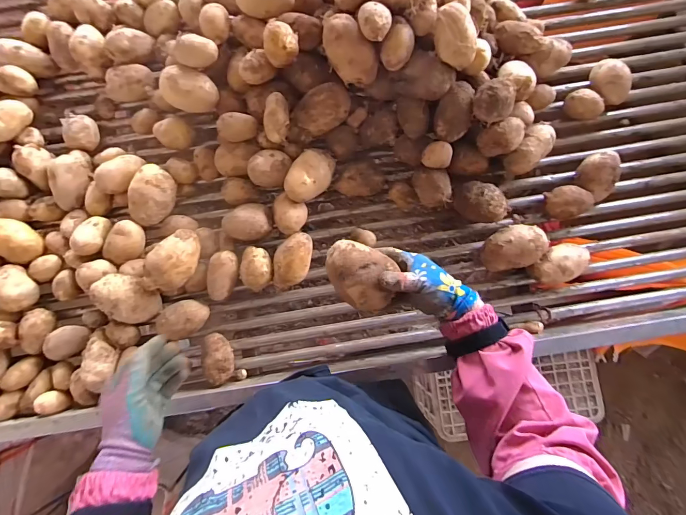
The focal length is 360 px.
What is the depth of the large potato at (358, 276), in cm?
48.8
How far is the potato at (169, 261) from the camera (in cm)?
57.1
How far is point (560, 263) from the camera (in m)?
0.59
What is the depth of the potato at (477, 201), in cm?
61.9
